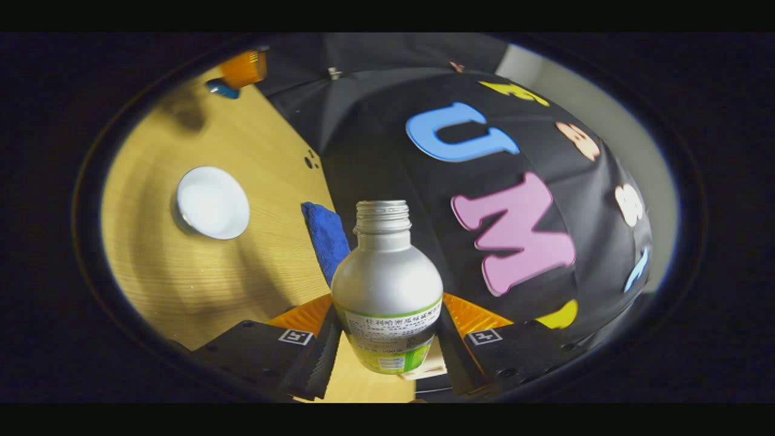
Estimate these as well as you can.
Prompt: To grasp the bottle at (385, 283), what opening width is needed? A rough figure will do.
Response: 6 cm or so.

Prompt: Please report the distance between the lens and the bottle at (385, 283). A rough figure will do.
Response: About 9 cm from the camera.

